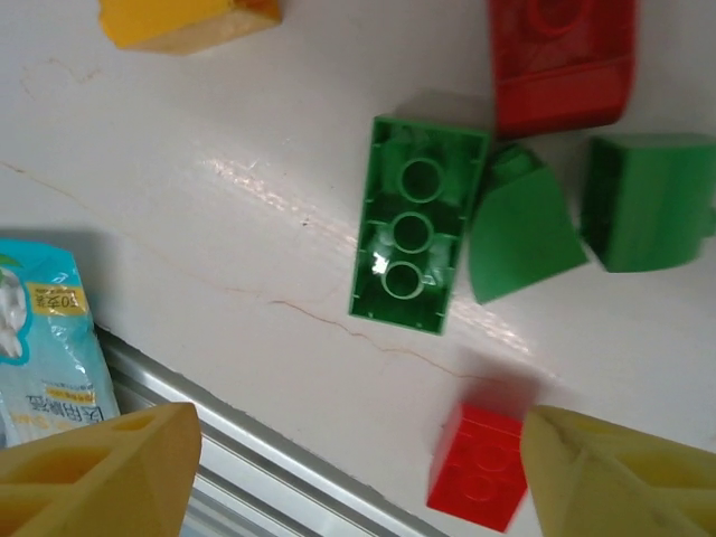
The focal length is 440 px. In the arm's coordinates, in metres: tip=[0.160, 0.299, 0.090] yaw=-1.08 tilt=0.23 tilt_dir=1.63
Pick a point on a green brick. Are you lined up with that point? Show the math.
Green brick: pixel (412, 241)
Spot straight below the gripper: (396, 312)
Offset right in the image: about 0.005 m
Offset up in the image: about 0.024 m
Image right, in the arm's axes = (cos(yaw), sin(yaw)) = (cos(-1.08), sin(-1.08)) = (0.471, -0.882)
Image up, in the arm's axes = (-sin(yaw), cos(yaw)) = (0.882, 0.471)
Move = offset right * image right + offset up * image up = 0.005 * (0.471, -0.882) + 0.024 * (0.882, 0.471) = (0.024, 0.007) m
New position = tip + move = (0.160, 0.299) + (0.024, 0.007) = (0.184, 0.306) m
Distance to move = sqrt(0.024^2 + 0.007^2) = 0.025 m
Lined up (within 0.02 m)? 0.025 >= 0.02, so no
